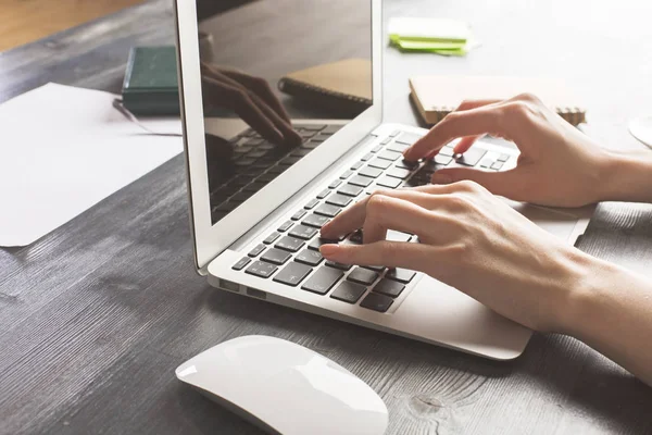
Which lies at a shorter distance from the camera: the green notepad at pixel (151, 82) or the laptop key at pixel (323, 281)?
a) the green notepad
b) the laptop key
b) the laptop key
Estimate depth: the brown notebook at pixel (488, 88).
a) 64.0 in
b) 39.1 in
b) 39.1 in
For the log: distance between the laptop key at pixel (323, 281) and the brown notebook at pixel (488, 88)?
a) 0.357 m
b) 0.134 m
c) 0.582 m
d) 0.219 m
a) 0.357 m
